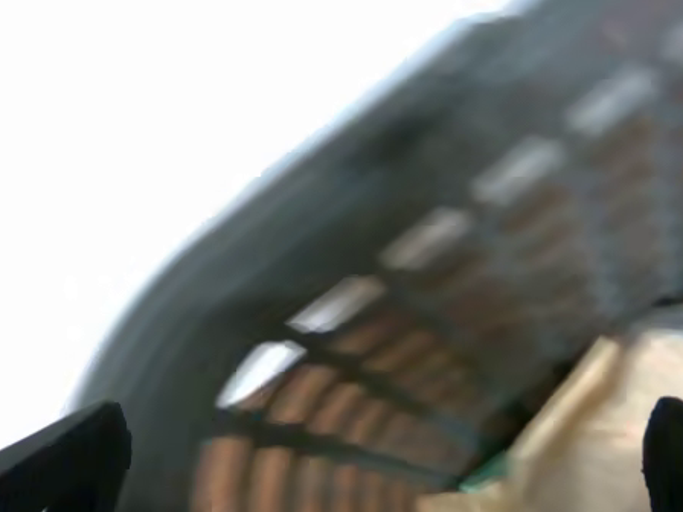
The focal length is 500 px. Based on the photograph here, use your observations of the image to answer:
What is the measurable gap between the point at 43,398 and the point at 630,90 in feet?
1.320

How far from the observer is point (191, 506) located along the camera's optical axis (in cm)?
15.7

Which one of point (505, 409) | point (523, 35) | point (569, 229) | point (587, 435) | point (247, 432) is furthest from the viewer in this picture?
point (505, 409)

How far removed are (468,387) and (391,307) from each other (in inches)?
3.36

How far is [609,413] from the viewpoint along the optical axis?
0.732 ft

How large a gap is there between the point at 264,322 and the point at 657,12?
0.156 meters

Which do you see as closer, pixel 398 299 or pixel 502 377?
pixel 398 299

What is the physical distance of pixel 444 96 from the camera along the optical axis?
0.449ft

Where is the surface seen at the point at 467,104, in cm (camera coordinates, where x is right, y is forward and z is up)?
(3.6, 14.0, 4.3)

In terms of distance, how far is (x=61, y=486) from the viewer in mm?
82

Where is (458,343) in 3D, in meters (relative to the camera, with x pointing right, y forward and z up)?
(0.051, 0.214, -0.038)

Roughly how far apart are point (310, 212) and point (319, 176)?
1.1 centimetres

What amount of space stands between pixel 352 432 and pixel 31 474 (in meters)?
0.151

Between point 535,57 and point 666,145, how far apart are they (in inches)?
3.33

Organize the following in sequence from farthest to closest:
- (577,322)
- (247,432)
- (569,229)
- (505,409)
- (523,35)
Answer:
(505,409) > (577,322) > (569,229) > (247,432) > (523,35)

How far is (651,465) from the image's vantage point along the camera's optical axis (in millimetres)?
77

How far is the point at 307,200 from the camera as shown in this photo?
0.142 m

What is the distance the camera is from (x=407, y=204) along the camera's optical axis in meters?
0.155

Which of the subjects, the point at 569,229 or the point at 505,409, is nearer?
the point at 569,229

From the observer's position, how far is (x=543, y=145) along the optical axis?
16.1cm

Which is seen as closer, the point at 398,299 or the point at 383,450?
the point at 398,299

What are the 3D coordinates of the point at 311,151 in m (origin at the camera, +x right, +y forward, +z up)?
(-0.008, 0.141, 0.030)

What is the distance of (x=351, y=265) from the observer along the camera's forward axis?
6.41 inches
